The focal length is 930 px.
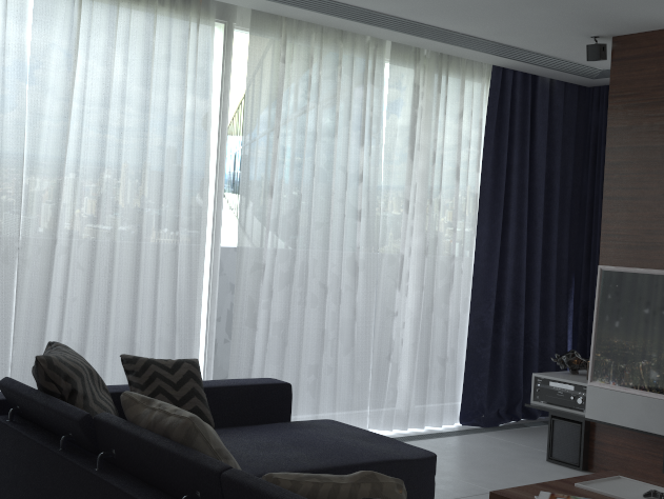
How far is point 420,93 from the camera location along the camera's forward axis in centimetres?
625

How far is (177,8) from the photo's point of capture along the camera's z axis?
16.7 feet

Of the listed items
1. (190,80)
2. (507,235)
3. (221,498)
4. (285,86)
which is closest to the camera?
(221,498)

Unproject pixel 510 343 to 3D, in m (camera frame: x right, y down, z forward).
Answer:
(1.30, 0.69, 6.96)

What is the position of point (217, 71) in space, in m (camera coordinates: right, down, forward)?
(-0.67, -1.05, 5.40)

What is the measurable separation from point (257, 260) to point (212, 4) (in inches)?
58.9

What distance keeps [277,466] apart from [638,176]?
2.82 metres

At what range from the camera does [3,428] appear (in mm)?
3720

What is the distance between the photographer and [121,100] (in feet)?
16.0

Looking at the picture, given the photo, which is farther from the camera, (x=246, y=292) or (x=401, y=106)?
(x=401, y=106)

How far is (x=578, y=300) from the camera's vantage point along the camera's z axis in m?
7.38

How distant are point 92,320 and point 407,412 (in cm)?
238

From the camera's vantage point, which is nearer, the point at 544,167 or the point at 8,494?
the point at 8,494

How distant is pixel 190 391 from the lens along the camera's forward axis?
4.34m

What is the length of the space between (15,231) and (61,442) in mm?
1557

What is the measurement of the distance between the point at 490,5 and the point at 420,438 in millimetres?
2788

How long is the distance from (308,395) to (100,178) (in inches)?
76.0

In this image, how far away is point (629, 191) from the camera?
17.9ft

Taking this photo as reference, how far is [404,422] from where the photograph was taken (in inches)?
248

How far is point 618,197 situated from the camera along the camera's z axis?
551 centimetres

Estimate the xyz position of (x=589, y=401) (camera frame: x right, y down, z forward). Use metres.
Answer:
(1.49, 0.88, 5.55)

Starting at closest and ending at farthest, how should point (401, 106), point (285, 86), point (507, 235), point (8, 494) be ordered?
point (8, 494) → point (285, 86) → point (401, 106) → point (507, 235)

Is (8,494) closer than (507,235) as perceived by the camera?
Yes
